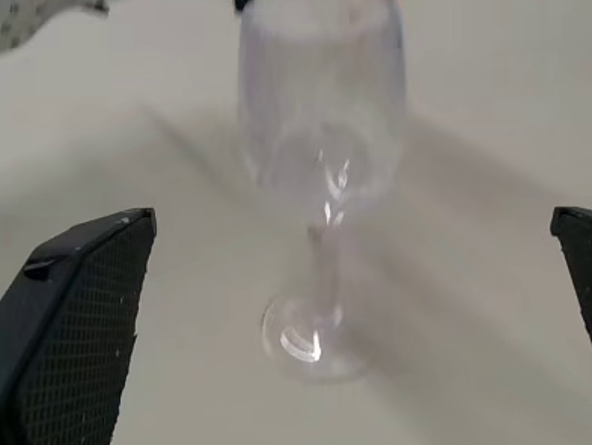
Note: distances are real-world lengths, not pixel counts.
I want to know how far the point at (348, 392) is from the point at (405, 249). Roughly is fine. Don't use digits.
ten centimetres
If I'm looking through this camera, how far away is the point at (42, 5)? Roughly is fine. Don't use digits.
thirty-two centimetres
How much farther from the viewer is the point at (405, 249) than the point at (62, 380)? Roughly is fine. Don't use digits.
thirty centimetres
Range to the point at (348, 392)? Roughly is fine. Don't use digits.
thirty centimetres
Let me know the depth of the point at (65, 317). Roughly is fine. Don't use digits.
seven centimetres
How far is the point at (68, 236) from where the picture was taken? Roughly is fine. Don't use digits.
eight centimetres
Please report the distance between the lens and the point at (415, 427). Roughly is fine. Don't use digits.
twenty-eight centimetres
